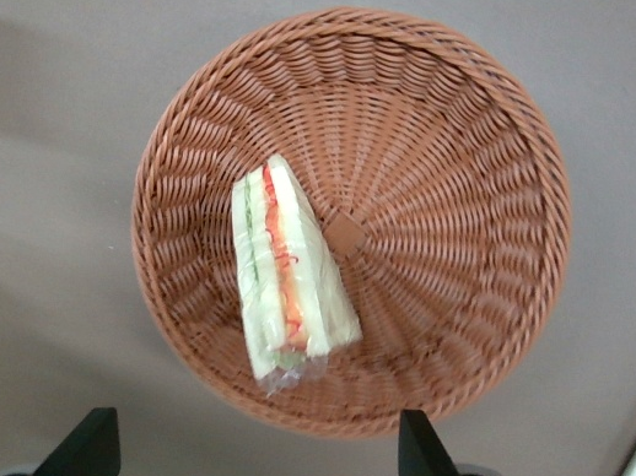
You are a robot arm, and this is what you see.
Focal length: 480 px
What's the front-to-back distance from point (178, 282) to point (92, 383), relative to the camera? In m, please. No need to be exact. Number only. 0.06
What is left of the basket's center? A wrapped sandwich
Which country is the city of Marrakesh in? Marrakesh is in Morocco.
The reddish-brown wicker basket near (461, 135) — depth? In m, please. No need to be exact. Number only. 0.35
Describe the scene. A round, reddish-brown wicker basket is seen from above, with a plastic-wrapped sandwich lying inside it. The sandwich has white bread with red and green filling. Two dark gripper fingers show at the bottom edge of the picture.
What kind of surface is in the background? It is a plain, smooth grey surface.
